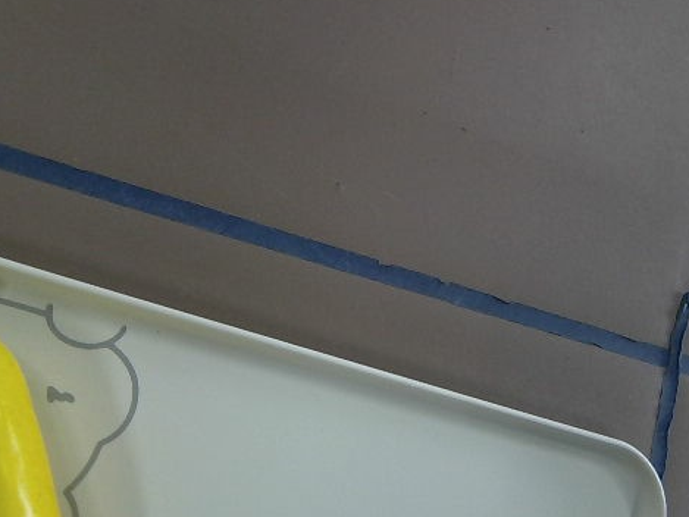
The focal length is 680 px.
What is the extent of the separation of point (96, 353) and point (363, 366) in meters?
0.111

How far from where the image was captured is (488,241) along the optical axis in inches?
13.12

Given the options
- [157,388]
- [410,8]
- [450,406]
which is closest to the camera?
[157,388]

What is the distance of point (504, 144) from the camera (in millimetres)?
342

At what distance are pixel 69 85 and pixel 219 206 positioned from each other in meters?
0.080

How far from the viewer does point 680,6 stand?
1.250 ft

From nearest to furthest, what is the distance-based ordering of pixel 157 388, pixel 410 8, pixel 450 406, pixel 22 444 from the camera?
pixel 22 444
pixel 157 388
pixel 450 406
pixel 410 8

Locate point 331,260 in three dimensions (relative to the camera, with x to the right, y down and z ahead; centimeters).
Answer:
(-0.6, 0.1, 31.4)

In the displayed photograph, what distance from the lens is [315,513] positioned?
0.971ft

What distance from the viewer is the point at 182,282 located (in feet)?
0.977

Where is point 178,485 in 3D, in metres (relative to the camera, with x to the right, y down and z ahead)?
(-0.067, 0.093, 0.286)

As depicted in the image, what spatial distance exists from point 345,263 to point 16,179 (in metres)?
0.141

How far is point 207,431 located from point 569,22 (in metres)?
0.277

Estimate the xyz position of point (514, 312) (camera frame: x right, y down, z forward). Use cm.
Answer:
(8.4, 2.6, 33.2)

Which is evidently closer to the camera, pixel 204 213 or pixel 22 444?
pixel 22 444

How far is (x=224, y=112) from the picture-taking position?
31.2cm

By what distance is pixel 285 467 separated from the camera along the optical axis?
0.296m

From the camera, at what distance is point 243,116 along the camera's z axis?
0.314m

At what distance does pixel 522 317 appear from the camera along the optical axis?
1.089 ft

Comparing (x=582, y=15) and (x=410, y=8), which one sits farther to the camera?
(x=582, y=15)

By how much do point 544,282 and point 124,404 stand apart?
0.202m

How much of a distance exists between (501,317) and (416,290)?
0.150ft

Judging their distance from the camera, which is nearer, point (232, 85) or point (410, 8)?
point (232, 85)
